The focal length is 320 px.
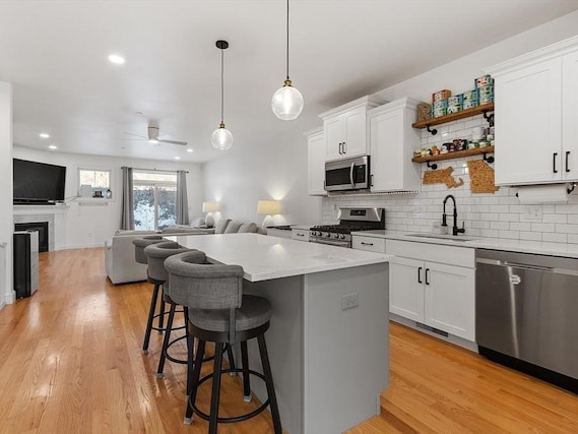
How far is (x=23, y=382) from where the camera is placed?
6.92 ft

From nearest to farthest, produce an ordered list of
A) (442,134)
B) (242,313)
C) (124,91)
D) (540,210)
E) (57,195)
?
(242,313), (540,210), (442,134), (124,91), (57,195)

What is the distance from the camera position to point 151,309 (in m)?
2.58

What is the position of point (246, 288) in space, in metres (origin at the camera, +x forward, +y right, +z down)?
(2.21, -0.30, 0.50)

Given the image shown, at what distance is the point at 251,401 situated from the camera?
1.99 metres

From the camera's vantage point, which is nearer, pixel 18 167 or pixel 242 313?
pixel 242 313

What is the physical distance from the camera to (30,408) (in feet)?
6.05

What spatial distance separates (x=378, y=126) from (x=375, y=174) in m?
0.54

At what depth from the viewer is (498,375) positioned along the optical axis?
7.72 ft

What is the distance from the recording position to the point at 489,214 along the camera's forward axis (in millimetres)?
3047

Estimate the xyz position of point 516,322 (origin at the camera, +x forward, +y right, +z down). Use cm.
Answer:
(236, 163, 76)

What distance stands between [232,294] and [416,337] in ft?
7.48

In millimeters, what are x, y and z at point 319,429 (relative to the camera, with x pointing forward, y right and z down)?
(1644, 154, 1093)

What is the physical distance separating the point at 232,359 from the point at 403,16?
2882mm

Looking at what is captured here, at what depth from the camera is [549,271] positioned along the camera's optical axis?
219 centimetres

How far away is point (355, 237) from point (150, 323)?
2251mm

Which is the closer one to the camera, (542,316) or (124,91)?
(542,316)

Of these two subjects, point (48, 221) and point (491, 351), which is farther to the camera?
point (48, 221)

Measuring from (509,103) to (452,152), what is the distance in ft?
2.15

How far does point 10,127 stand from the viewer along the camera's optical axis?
3.67 metres

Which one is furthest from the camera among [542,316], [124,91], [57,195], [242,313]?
[57,195]

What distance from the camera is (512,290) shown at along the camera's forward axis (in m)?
2.37

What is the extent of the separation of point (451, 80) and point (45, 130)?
6948 millimetres
